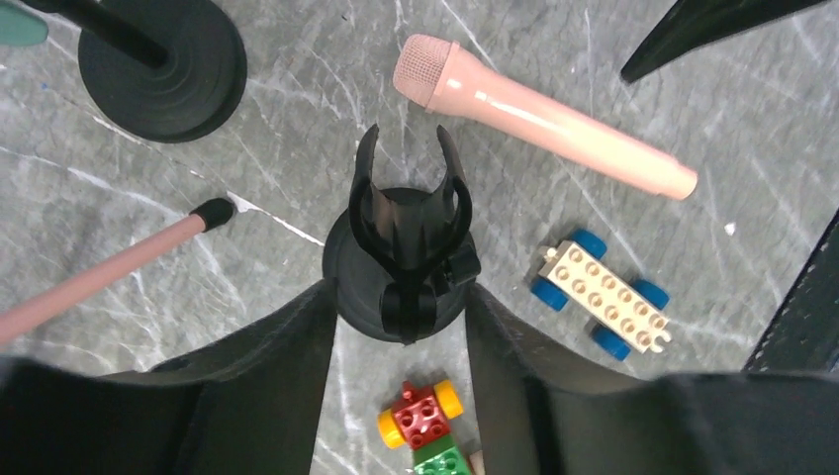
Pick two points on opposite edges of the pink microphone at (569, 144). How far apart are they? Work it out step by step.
Real span ≈ 22.7 cm
Edges: (400, 55), (670, 197)
Span in pixels = sqrt((670 - 400)^2 + (197 - 55)^2) = 305 px
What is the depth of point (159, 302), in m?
0.317
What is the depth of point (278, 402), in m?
0.084
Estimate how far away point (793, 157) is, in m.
0.344
